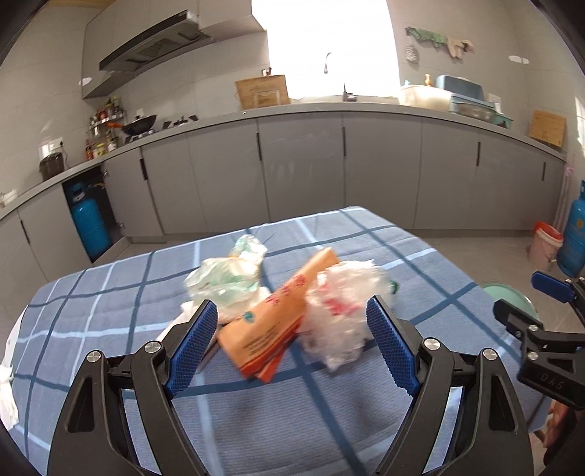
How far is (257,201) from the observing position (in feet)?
4.132

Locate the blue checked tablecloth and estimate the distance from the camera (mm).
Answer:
(109, 293), 301 mm

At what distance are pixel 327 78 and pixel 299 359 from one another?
1.638m

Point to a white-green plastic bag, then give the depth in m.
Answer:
[225, 278], 0.221 m

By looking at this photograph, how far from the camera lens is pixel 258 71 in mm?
1335

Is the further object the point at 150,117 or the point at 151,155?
the point at 150,117

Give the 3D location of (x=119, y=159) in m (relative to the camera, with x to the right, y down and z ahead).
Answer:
(-1.214, -0.555, 1.186)

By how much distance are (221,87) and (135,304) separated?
5.651 feet

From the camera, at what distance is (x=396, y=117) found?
93.5 cm

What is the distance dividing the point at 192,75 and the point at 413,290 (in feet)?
6.605

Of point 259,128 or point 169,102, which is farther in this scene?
point 169,102

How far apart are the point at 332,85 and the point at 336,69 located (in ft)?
0.420

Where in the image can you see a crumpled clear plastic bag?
(343, 309)

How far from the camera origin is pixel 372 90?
51.85 inches

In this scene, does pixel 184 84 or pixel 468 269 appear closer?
pixel 468 269

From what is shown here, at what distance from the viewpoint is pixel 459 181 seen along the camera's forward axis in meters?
1.029

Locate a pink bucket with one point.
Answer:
(543, 246)

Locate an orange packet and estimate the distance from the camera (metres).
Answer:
[271, 322], 0.197 metres

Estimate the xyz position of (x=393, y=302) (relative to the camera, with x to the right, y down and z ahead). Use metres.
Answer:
(0.128, 0.081, 0.258)

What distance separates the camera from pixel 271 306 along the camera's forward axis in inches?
7.91

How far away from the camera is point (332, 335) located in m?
0.172

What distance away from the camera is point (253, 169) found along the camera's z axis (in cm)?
117.0
